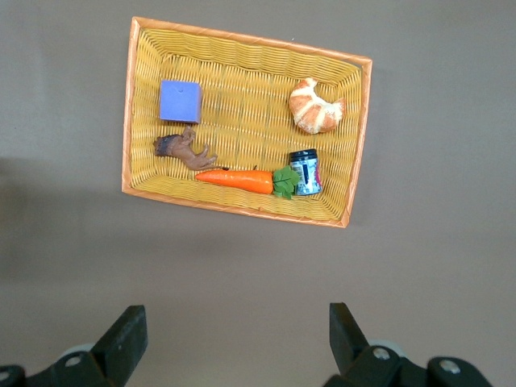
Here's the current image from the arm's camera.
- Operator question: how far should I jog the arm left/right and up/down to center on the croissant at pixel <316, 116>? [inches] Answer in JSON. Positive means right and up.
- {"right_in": 4.3, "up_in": 5.9}
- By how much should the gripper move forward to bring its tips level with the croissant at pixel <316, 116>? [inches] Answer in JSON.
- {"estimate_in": 15.0}
